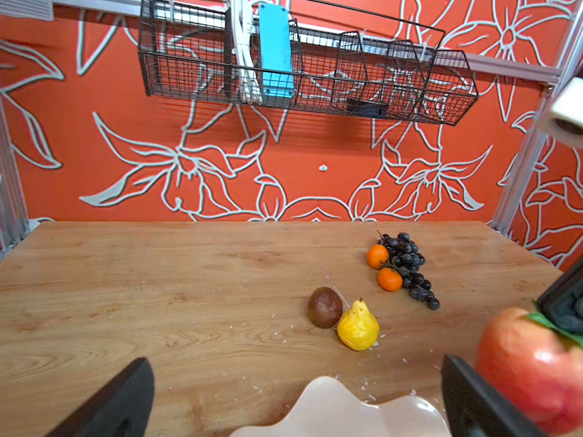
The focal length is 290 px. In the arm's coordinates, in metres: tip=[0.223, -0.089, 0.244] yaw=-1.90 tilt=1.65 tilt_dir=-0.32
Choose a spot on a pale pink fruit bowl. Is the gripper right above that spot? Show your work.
Pale pink fruit bowl: at (341, 410)
Spot straight below the gripper: below the image
Offset right in the image: about 0.070 m
Offset up in the image: about 0.123 m
Image right, in the arm's axes = (cos(yaw), sin(yaw)) = (cos(-1.90), sin(-1.90)) = (-0.323, -0.946)
Image up, in the arm's axes = (-sin(yaw), cos(yaw)) = (0.946, -0.323)
Move = offset right * image right + offset up * image up = 0.070 * (-0.323, -0.946) + 0.123 * (0.946, -0.323) = (0.094, -0.106) m
New position = tip + move = (0.223, -0.089) + (0.094, -0.106) = (0.317, -0.195) m
Distance to move = sqrt(0.094^2 + (-0.106)^2) = 0.142 m
Lined up (within 0.02 m)? 0.142 >= 0.02, so no
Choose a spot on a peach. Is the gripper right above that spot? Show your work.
Peach: at (541, 374)
Spot straight below the gripper: below the image
Offset right in the image: about 0.138 m
Offset up in the image: about 0.045 m
Image right, in the arm's axes = (cos(yaw), sin(yaw)) = (cos(-1.90), sin(-1.90)) = (-0.323, -0.946)
Image up, in the arm's axes = (-sin(yaw), cos(yaw)) = (0.946, -0.323)
Move = offset right * image right + offset up * image up = 0.138 * (-0.323, -0.946) + 0.045 * (0.946, -0.323) = (-0.002, -0.145) m
New position = tip + move = (0.223, -0.089) + (-0.002, -0.145) = (0.221, -0.234) m
Distance to move = sqrt((-0.002)^2 + (-0.145)^2) = 0.145 m
Lined up (within 0.02 m)? 0.145 >= 0.02, so no
